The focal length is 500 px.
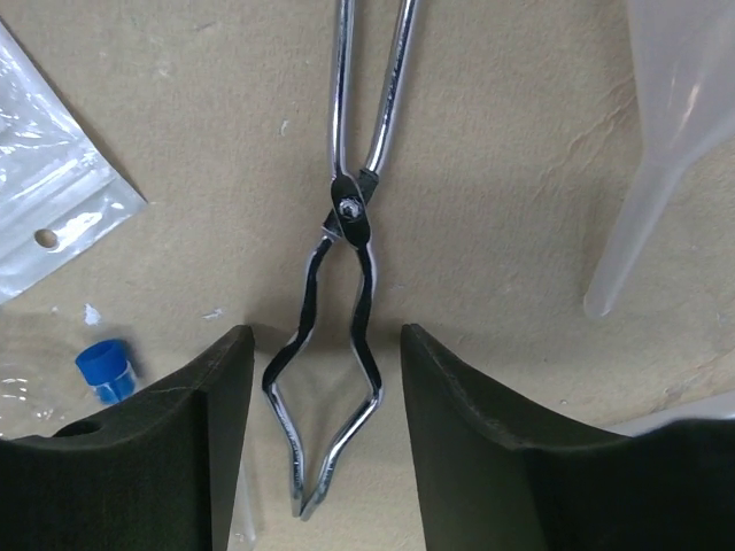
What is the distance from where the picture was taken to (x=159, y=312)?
0.145 metres

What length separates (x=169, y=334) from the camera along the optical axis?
0.485ft

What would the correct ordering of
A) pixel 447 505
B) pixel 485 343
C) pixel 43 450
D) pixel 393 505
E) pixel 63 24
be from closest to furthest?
pixel 43 450
pixel 447 505
pixel 63 24
pixel 485 343
pixel 393 505

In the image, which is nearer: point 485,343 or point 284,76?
point 284,76

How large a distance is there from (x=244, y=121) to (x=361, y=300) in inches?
2.28

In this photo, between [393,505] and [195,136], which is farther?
[393,505]

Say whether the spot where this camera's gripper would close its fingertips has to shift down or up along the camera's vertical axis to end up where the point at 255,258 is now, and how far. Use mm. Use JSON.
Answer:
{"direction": "up", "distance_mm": 22}

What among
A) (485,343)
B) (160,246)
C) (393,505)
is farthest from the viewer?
(393,505)

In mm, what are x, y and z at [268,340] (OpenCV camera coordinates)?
(-31, 20, 151)

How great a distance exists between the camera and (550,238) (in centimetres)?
14.5

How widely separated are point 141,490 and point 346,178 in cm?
8.7

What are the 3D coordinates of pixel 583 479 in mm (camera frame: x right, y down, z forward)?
(21, 20, 49)

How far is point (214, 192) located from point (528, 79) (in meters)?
0.085

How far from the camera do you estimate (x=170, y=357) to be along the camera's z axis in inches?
5.95

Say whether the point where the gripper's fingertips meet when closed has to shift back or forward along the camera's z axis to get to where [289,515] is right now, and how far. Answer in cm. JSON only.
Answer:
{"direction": "forward", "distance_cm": 3.4}

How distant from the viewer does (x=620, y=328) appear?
0.521 ft

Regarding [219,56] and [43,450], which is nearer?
[43,450]

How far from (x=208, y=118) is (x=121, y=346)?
0.075 m

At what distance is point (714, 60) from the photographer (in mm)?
129

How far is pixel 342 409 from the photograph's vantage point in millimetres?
164

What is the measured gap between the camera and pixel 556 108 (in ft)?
0.427

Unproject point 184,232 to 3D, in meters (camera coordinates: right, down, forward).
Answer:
(-0.051, -0.012, 0.135)

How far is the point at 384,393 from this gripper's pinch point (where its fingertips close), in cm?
3.0

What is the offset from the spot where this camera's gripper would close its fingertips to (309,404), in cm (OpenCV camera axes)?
(-0.7, 2.5, 1.3)

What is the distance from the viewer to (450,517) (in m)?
0.088

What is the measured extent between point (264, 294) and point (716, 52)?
5.16 inches

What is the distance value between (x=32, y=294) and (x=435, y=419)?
0.398ft
